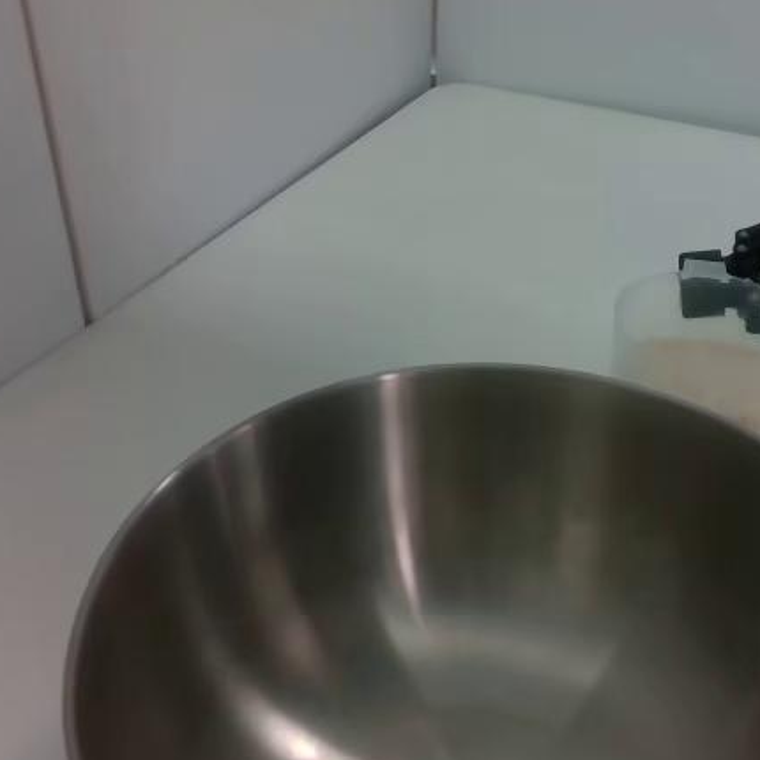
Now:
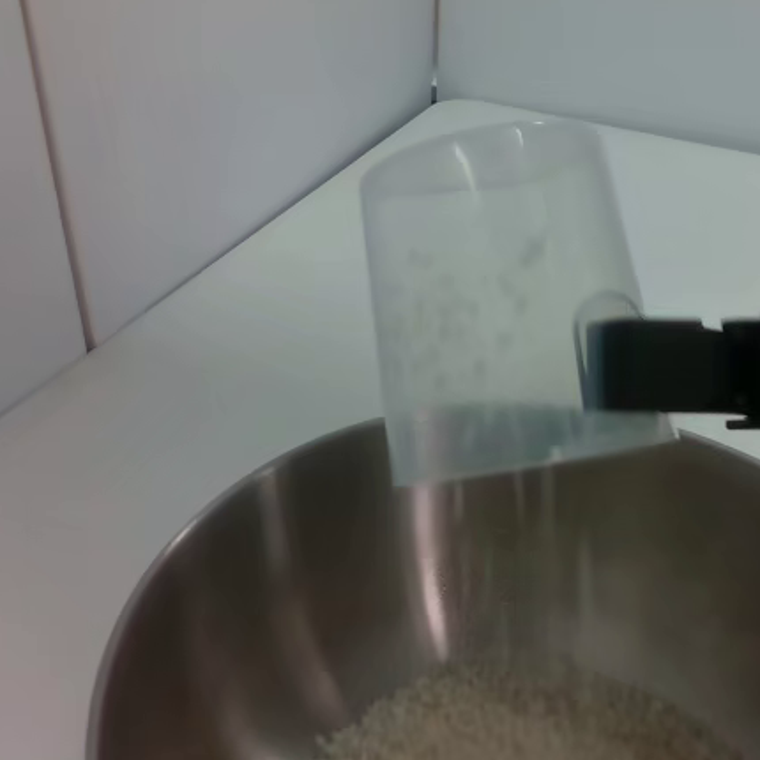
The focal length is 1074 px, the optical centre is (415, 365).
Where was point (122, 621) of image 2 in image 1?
[102, 563]
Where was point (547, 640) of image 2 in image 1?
[517, 594]
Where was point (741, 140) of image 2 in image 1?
[734, 120]
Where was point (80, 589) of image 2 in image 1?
[76, 546]
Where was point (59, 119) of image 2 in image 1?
[57, 98]
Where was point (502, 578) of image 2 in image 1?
[474, 535]
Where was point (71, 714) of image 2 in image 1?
[64, 661]
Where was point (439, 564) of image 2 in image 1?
[413, 521]
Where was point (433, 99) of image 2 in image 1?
[433, 84]
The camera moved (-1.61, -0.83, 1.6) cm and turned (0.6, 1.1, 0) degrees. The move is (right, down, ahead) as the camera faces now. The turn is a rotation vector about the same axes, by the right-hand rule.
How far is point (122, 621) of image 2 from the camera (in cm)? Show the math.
Same point in image 1: (102, 563)
Lens distortion: small
With the camera's turn undone = (102, 563) rotated by (-0.6, -1.1, 0) degrees = (79, 576)
Shift in y = 576 − 621 = -45 px
Pixels from centre = 576 − 365 = 211 px
Depth = (focal length × move down − pixels from centre × move ahead) / shift = (1074 × (-0.83) − 211 × 1.6) / (-45) = (-891.42 − 337.6) / (-45) = -1229.02 / (-45) = 27.3 cm
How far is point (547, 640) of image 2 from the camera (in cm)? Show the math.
Same point in image 1: (517, 594)
Lens distortion: small
With the camera's turn undone = (517, 594) rotated by (-0.6, -1.1, 0) degrees = (496, 605)
Shift in x = 496 − 547 = -51 px
Pixels from centre = 496 − 415 = 81 px
Depth = (focal length × move right − pixels from centre × move ahead) / shift = (1074 × (-1.61) − 81 × 1.6) / (-51) = (-1729.14 − 129.6) / (-51) = -1858.74 / (-51) = 36.4 cm
